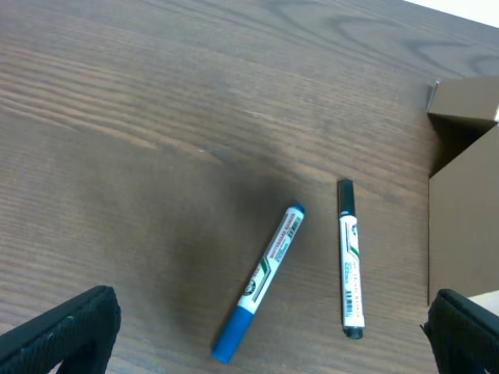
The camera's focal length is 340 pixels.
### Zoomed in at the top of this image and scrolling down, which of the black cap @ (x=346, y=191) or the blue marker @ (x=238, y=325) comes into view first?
the black cap

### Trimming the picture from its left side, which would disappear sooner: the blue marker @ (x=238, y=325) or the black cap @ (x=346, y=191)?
the blue marker

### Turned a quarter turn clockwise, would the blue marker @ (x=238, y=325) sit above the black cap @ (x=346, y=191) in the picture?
yes

